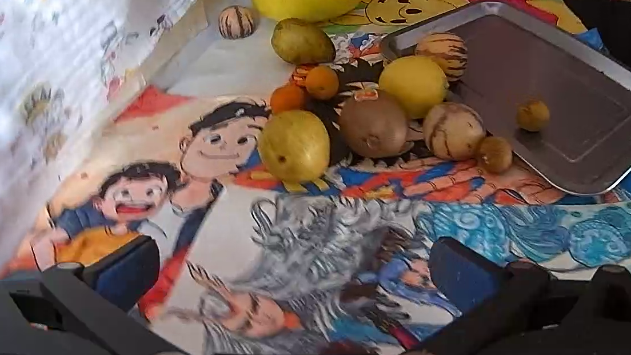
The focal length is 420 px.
Estimate how far from the lens the kiwi at (371, 118) is. Answer in m. No need to be exact. Number only.
0.31

How wide should I open the fingers to get around the kiwi at (371, 118) (m)? No need to be exact. Number only.
0.05

Please report the distance between the lens and the striped fruit at (441, 46). Answer in m. No need to be exact. Number only.
0.38

